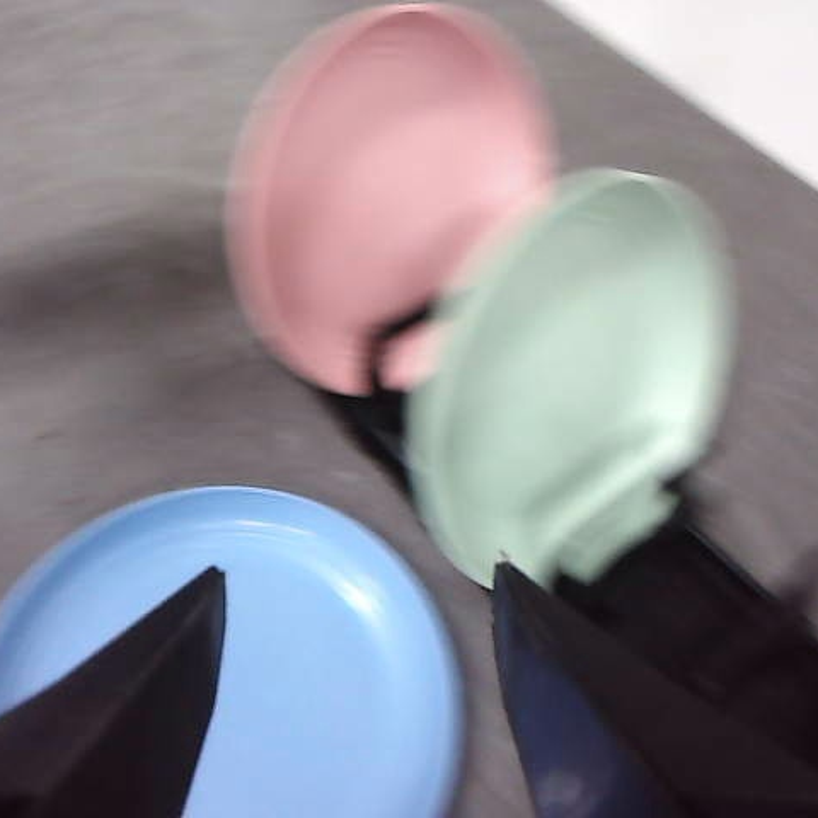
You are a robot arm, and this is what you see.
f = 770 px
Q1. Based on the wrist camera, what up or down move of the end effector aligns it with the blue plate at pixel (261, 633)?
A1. Down: 0.156 m

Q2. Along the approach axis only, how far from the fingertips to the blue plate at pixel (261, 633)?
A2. About 0.192 m

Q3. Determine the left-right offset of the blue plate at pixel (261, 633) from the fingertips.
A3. Left: 0.045 m

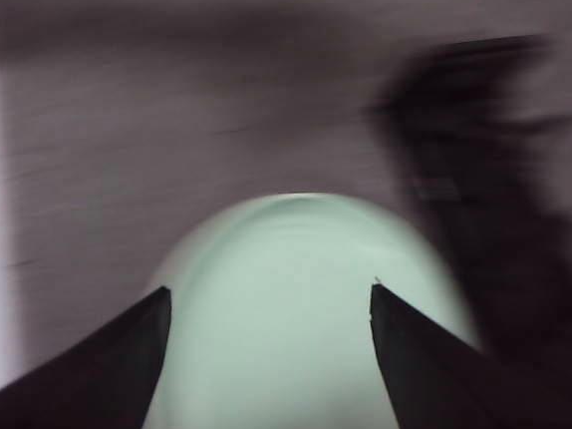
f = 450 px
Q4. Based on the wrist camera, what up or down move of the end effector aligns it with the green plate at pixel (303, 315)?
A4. Down: 0.106 m

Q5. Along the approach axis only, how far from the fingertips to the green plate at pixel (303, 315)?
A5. About 0.136 m

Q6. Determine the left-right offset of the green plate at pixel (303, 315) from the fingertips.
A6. Right: 0.021 m

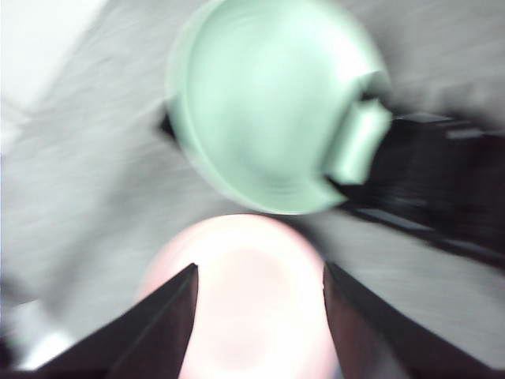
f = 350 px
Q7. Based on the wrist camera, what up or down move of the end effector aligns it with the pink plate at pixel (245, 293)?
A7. Down: 0.157 m

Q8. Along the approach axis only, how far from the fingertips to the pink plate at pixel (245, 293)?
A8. About 0.193 m

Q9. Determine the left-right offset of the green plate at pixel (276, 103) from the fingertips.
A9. Right: 0.016 m

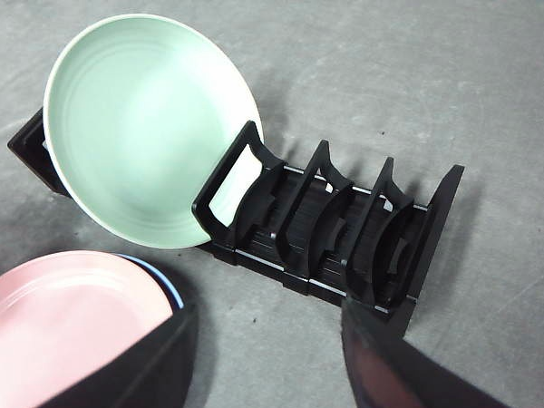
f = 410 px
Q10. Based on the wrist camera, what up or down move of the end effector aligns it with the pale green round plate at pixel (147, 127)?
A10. Up: 0.014 m

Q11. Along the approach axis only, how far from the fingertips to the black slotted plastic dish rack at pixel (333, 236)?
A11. About 0.231 m

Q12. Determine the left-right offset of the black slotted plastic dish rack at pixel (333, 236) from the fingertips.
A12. Right: 0.059 m

